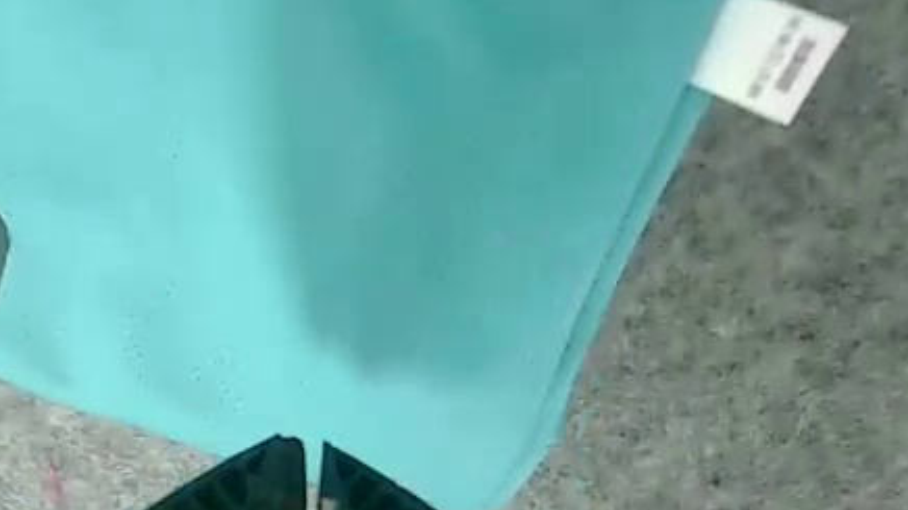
Q1. Is the white label seen at [773, 53] more than 3 cm in width? True or false?
A1. False

Q2. I'm wondering how far the teal shirt seen at [269, 128] is from the white label seen at [773, 53]. (Unit: centimetres) A rough figure will do.
A2. 8 cm

Q3. What depth does the camera see the teal shirt seen at [269, 128] at? (Unit: centimetres) A rough figure will do.
A3. 15 cm

